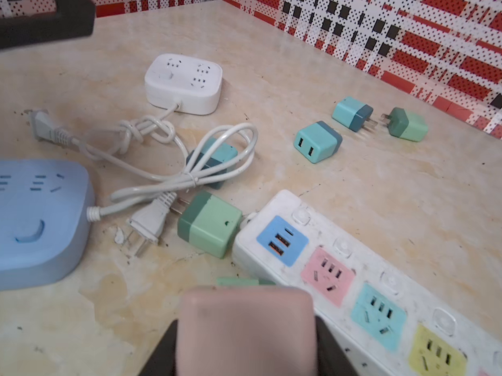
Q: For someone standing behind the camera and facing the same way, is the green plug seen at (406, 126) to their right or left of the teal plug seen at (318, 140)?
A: right
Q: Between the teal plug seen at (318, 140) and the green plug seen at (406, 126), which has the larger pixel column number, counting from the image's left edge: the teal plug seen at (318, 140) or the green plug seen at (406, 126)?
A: the green plug
